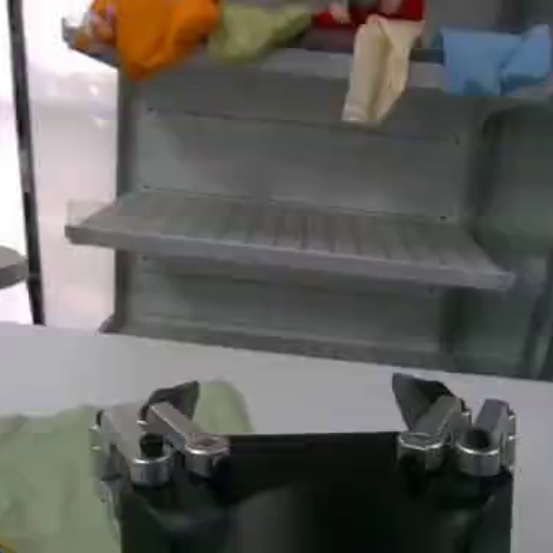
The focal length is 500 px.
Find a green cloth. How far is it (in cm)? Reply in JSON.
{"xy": [256, 27], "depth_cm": 82.2}
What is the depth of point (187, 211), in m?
1.171
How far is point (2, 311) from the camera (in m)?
1.665
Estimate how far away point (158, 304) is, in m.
1.410
